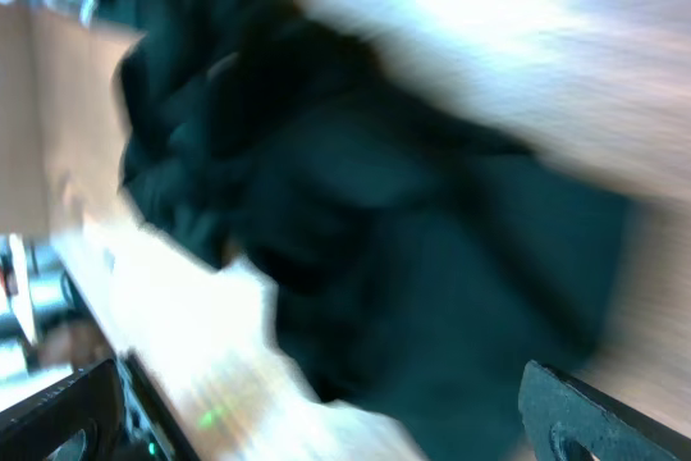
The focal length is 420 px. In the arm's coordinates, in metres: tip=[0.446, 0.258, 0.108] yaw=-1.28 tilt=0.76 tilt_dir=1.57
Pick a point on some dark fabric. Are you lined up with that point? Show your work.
Dark fabric: at (438, 249)
Going straight down, the gripper lands at: (485, 282)
Error right in the image ≈ -0.020 m
Error up in the image ≈ 0.010 m
Image right, in the arm's axes = (cos(yaw), sin(yaw)) = (cos(-1.28), sin(-1.28)) = (0.287, -0.958)
Image up, in the arm's axes = (-sin(yaw), cos(yaw)) = (0.958, 0.287)
Move = error right × image right + error up × image up = -0.020 × (0.287, -0.958) + 0.010 × (0.958, 0.287) = (0.004, 0.022) m
Target = tip + move = (0.446, 0.258) + (0.004, 0.022) = (0.450, 0.280) m
Distance to move = √(0.004² + 0.022²) = 0.022 m
Lined up (within 0.02 m)? 0.022 ≥ 0.02, so no
